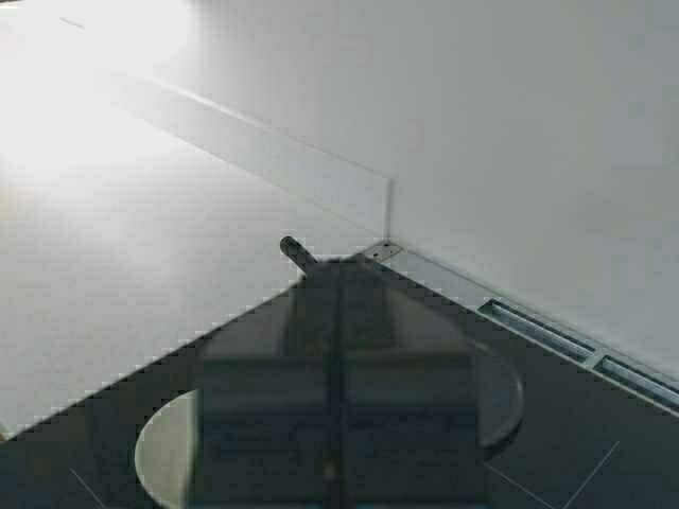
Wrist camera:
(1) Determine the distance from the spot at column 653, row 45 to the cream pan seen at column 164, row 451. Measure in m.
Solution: Looks like 0.569 m.
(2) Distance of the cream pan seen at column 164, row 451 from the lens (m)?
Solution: The cream pan seen at column 164, row 451 sits about 0.606 m away.
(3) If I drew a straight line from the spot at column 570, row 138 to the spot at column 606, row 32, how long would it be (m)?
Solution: The distance is about 0.112 m.
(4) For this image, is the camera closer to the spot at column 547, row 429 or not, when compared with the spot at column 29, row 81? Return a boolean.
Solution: true
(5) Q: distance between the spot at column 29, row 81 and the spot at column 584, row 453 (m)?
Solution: Close to 1.359 m.
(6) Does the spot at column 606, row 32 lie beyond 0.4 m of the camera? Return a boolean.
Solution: true
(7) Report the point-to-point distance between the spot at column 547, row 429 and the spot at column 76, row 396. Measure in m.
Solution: Straight line: 0.468 m.
